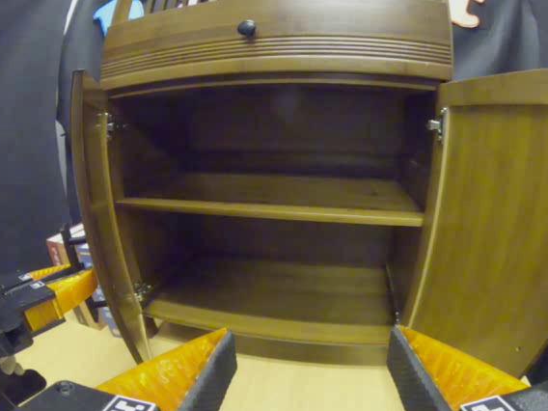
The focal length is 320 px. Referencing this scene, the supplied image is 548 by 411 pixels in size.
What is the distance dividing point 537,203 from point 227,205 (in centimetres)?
40.9

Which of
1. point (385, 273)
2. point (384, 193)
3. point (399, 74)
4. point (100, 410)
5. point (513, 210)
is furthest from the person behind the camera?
point (385, 273)

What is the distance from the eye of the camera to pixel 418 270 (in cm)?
42.6

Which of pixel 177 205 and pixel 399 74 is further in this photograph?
pixel 177 205

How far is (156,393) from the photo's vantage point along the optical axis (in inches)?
3.49

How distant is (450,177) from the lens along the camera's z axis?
0.34 meters

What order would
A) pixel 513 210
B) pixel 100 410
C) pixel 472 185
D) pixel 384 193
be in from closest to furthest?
1. pixel 100 410
2. pixel 513 210
3. pixel 472 185
4. pixel 384 193

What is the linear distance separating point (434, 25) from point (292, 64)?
213mm

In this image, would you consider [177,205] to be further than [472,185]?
Yes

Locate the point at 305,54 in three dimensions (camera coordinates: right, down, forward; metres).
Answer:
(0.036, -0.230, 0.366)

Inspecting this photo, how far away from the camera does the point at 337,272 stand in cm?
74.6

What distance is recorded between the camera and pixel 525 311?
17.0 cm

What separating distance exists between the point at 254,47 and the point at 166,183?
376 mm

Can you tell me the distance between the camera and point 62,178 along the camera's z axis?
3.091 feet

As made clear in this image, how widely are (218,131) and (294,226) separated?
1.097 feet

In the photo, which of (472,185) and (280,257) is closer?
(472,185)

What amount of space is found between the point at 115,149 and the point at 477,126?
54.5cm

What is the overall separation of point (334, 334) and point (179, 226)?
18.99 inches

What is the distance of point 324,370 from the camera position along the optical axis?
535mm

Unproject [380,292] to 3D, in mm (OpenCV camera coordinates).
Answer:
(239, 226, 644)

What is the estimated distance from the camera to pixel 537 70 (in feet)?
0.48

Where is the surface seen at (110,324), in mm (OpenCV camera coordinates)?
(-403, 316, 615)

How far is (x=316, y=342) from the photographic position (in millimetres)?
509
